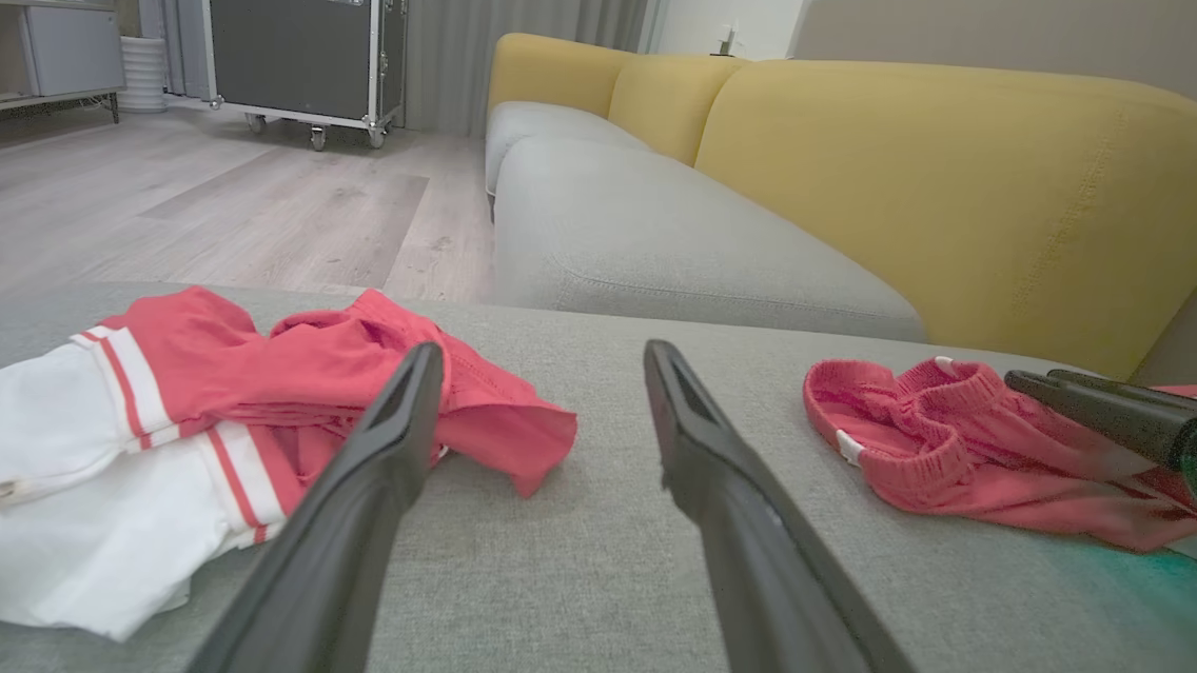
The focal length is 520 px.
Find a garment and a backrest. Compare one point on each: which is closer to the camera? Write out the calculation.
Garment: at (963, 450), depth ≈ 24.8 cm
Backrest: at (1005, 186), depth ≈ 66.9 cm
Compare the depths: 24.8 < 66.9
Answer: garment
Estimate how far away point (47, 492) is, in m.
0.173
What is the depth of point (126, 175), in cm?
167.7
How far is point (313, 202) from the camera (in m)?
1.725
